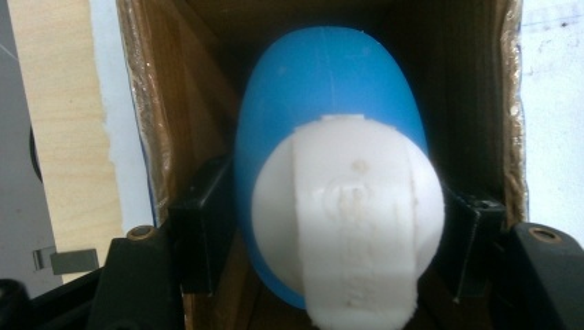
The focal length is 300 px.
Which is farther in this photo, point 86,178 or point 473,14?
point 86,178

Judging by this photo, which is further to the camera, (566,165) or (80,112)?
(80,112)

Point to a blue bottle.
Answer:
(324, 90)

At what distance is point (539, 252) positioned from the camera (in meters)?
0.060

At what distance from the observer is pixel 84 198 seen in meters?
0.274

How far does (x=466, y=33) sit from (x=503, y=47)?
0.054 feet

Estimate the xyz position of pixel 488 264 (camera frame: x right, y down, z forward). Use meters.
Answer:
(0.047, 0.024, 0.071)

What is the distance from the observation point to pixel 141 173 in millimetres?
260

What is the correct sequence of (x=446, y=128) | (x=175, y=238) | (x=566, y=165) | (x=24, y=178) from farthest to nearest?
(x=24, y=178) → (x=566, y=165) → (x=446, y=128) → (x=175, y=238)

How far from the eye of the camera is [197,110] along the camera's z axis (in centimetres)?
11.2

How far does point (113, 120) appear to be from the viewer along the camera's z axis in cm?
25.8

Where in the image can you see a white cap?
(351,227)

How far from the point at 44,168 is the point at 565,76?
44.8 cm

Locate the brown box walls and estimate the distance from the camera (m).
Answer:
[148, 103], 0.082 m

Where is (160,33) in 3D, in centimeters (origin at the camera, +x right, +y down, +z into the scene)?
(-4.1, -4.1, 9.1)

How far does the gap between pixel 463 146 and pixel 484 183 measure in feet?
0.040

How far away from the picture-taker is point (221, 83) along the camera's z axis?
13.4 cm

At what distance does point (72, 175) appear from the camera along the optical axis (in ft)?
0.896

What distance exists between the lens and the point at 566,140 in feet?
0.758
